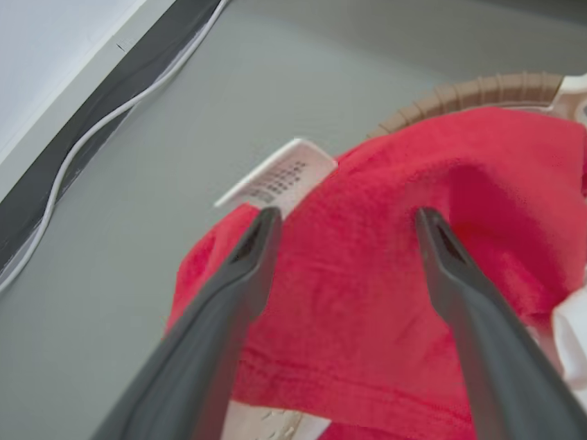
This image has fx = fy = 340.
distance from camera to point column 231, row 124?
roughly 33.6 centimetres
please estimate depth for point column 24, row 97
roughly 33.3 centimetres
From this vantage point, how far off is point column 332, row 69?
roughly 32.4 centimetres
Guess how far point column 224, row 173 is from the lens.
roughly 31.6 centimetres
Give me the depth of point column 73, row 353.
roughly 29.5 centimetres
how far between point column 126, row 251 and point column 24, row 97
roughly 17.9 centimetres
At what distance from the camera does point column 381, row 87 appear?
roughly 29.8 centimetres
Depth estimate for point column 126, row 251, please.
roughly 31.7 centimetres
